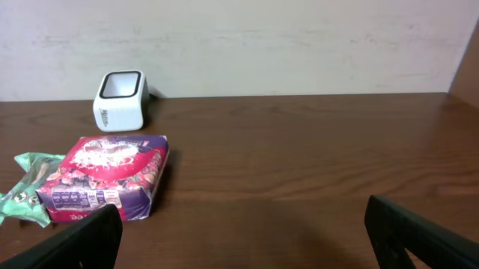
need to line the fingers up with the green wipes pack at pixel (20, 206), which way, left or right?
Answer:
Left.
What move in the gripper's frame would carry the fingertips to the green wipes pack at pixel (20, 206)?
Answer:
24.5cm left, 11.7cm down and 13.9cm forward.
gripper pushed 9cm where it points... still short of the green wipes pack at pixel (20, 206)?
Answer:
Yes.
